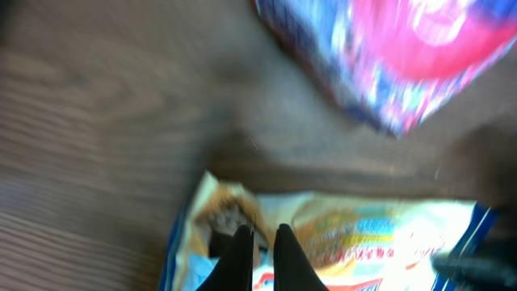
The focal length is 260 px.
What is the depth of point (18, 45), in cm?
17.9
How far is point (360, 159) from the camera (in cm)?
18.9
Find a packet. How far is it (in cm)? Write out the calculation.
Pixel: (370, 239)
Edge pixels: (173, 231), (487, 231)
Size in the image = 487 - 173 = 314 px
Real size ~ 23.6 cm
Distance from the camera = focal length * real size / size in the image = 260 * 23.6 / 314 = 19.5 cm
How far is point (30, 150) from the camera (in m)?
0.194
